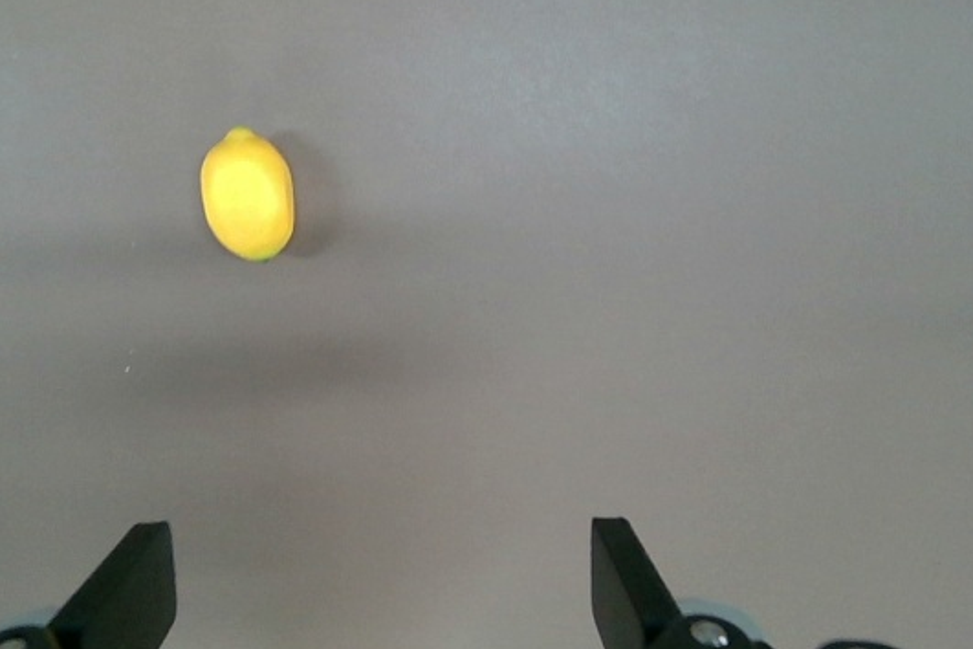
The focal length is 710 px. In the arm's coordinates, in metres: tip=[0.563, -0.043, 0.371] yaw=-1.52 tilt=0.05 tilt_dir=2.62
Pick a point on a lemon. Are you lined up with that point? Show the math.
Lemon: at (248, 189)
Going straight down, the gripper lands at: (422, 277)
Gap right in the picture ≈ -0.113 m
Gap up in the picture ≈ 0.069 m
Picture right, in the arm's axes = (cos(yaw), sin(yaw)) = (cos(-1.52), sin(-1.52)) = (0.051, -0.999)
Picture up, in the arm's axes = (-sin(yaw), cos(yaw)) = (0.999, 0.051)
Move = gap right × picture right + gap up × picture up = -0.113 × (0.051, -0.999) + 0.069 × (0.999, 0.051) = (0.063, 0.116) m
Goal = tip + move = (0.563, -0.043) + (0.063, 0.116) = (0.626, 0.073) m
Length of the move = √(0.063² + 0.116²) = 0.132 m
Lined up (within 0.02 m)? 0.132 ≥ 0.02, so no
